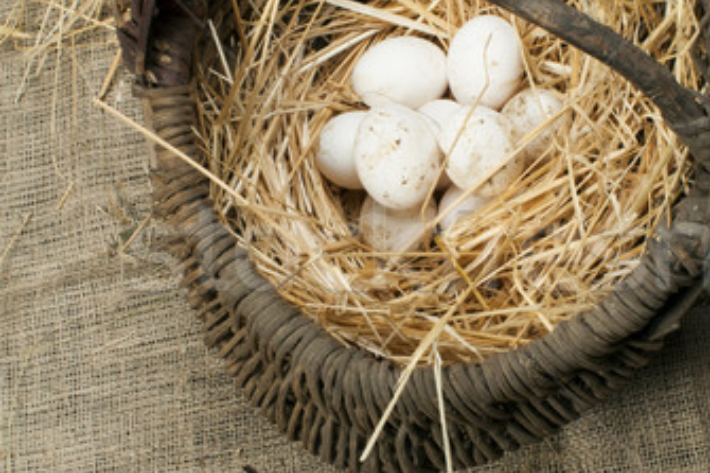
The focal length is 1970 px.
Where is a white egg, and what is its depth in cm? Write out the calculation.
Pixel: (397, 155)
Edges: (386, 107), (405, 206)
Size in pixels = √((405 - 386)² + (206 - 107)²) = 101 px
Physical size ≈ 5.7 cm
Depth = focal length × physical size / size in pixels = 1970 × 5.7 / 101 = 111.2 cm
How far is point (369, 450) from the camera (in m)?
1.05
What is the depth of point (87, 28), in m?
1.26
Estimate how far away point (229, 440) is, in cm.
118.0
